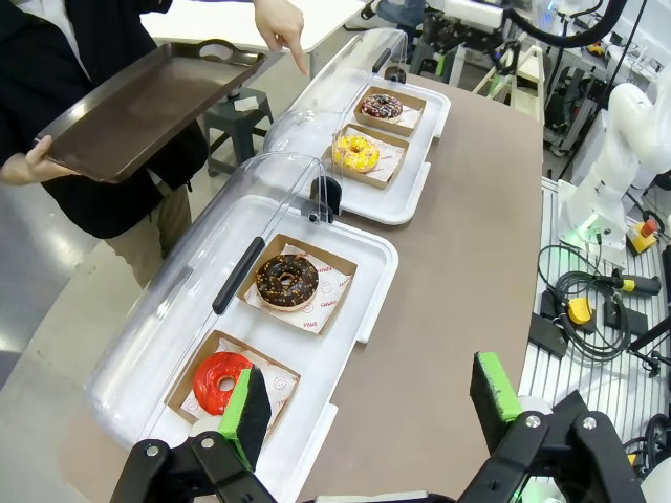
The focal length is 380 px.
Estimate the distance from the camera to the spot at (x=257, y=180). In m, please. 0.482 meters
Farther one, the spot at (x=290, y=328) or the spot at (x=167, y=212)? the spot at (x=167, y=212)
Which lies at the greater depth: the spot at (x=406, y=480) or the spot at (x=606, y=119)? the spot at (x=606, y=119)
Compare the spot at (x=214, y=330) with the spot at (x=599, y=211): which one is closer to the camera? the spot at (x=214, y=330)
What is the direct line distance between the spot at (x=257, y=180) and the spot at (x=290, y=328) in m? 0.218 meters
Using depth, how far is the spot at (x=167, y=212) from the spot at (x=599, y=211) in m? 1.141 meters
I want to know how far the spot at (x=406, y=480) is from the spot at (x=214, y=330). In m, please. 0.337 meters
